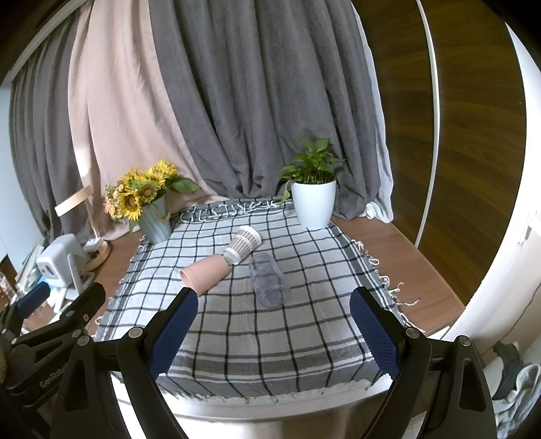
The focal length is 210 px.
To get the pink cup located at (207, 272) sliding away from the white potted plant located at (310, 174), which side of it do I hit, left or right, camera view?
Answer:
right
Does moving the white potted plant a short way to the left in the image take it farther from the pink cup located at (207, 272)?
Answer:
no
